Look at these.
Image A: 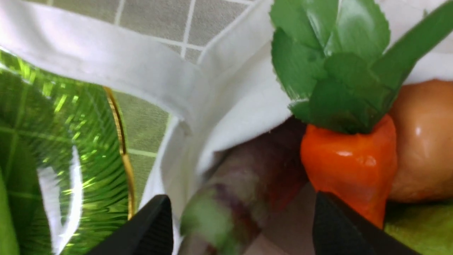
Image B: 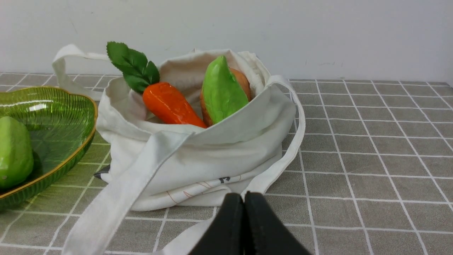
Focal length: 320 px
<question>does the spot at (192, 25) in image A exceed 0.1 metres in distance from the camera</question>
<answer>Yes</answer>
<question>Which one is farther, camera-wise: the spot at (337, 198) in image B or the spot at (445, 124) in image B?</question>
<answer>The spot at (445, 124) in image B</answer>
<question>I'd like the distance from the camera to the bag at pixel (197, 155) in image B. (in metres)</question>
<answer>Around 0.301 metres</answer>
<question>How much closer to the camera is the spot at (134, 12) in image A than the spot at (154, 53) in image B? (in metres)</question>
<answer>0.324 metres</answer>
